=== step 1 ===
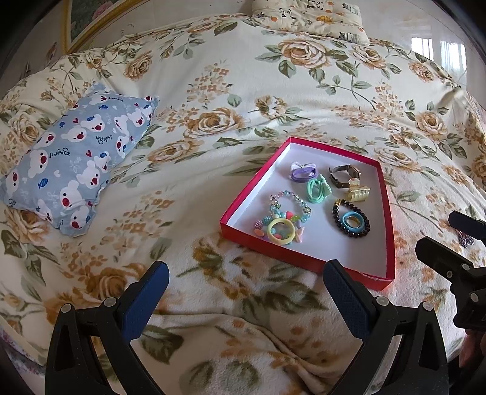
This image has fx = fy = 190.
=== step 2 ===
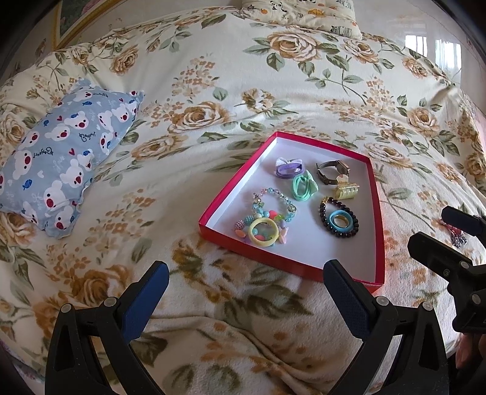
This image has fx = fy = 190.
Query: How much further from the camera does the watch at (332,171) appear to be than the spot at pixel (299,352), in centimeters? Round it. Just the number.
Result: 18
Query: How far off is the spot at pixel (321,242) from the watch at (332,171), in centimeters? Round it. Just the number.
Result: 17
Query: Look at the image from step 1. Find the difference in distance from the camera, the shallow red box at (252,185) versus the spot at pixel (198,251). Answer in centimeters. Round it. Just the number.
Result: 5
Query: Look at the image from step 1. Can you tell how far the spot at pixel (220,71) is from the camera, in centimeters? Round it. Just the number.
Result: 48
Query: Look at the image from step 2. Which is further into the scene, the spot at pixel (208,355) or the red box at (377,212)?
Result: red box at (377,212)
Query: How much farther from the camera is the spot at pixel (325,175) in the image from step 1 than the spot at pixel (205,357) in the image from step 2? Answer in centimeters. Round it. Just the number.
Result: 18
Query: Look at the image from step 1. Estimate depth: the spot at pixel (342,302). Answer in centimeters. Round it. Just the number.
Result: 8
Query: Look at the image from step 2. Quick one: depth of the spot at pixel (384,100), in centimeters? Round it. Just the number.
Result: 45
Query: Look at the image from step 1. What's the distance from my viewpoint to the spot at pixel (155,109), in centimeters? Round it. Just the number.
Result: 56
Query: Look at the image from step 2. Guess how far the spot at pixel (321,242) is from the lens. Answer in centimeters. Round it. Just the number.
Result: 21
